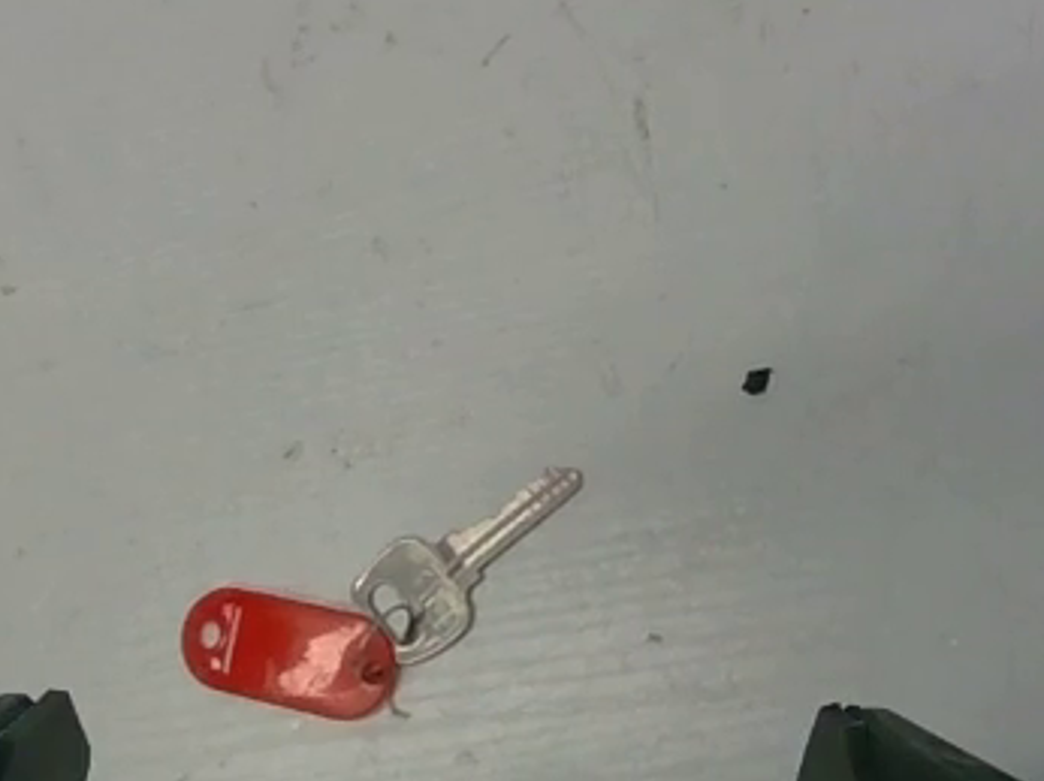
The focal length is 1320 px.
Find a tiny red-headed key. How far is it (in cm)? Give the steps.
Pixel: (282, 652)
Edge pixels: (278, 702), (301, 602)
Size in the image = sqrt((301 - 278)^2 + (702 - 602)^2) = 103 px
True size ≈ 2.1 cm
Distance = focal length * true size / size in the image = 1320 * 2.1 / 103 = 26.9 cm
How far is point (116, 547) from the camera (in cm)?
29.5
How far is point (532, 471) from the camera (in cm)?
27.1
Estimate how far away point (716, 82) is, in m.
0.27
